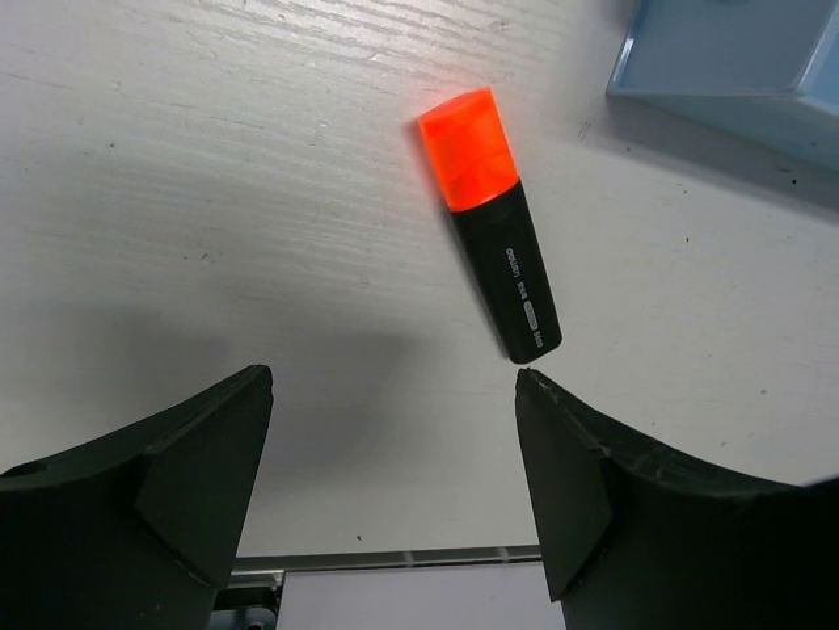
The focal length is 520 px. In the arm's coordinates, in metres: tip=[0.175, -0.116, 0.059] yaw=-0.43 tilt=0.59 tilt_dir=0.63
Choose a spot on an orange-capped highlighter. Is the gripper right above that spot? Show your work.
Orange-capped highlighter: pixel (464, 137)
Going straight down, the gripper lands at: (355, 317)
Gap right in the picture ~ 0.034 m
Gap up in the picture ~ 0.065 m
Picture right, in the arm's axes = (cos(yaw), sin(yaw)) = (cos(-0.43), sin(-0.43)) = (0.909, -0.417)
Picture up, in the arm's axes = (-sin(yaw), cos(yaw)) = (0.417, 0.909)
Move = gap right * picture right + gap up * picture up = 0.034 * (0.909, -0.417) + 0.065 * (0.417, 0.909) = (0.058, 0.045) m
New position = tip + move = (0.175, -0.116) + (0.058, 0.045) = (0.233, -0.071) m
Length of the move = sqrt(0.058**2 + 0.045**2) = 0.073 m
Lined up (within 0.02 m)? 0.073 >= 0.02, so no
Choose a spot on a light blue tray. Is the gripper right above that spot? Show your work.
Light blue tray: pixel (747, 68)
Going straight down, the gripper lands at: (355, 317)
Gap right in the picture ~ 0.095 m
Gap up in the picture ~ 0.083 m
Picture right, in the arm's axes = (cos(yaw), sin(yaw)) = (cos(-0.43), sin(-0.43)) = (0.909, -0.417)
Picture up, in the arm's axes = (-sin(yaw), cos(yaw)) = (0.417, 0.909)
Move = gap right * picture right + gap up * picture up = 0.095 * (0.909, -0.417) + 0.083 * (0.417, 0.909) = (0.121, 0.036) m
New position = tip + move = (0.175, -0.116) + (0.121, 0.036) = (0.296, -0.080) m
Length of the move = sqrt(0.121**2 + 0.036**2) = 0.126 m
Lined up (within 0.02 m)? 0.126 >= 0.02, so no
